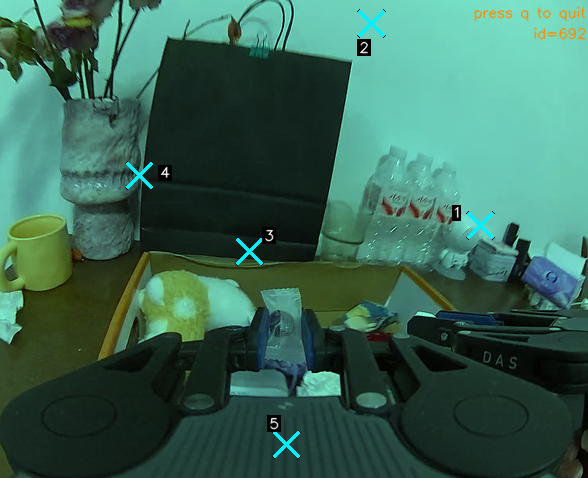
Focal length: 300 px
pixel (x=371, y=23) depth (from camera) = 41.2 cm
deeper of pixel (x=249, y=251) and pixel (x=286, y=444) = pixel (x=249, y=251)
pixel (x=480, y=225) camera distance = 62.2 cm
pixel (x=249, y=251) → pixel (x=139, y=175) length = 21.5 cm
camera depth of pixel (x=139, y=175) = 41.1 cm
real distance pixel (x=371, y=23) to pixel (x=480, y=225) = 51.8 cm
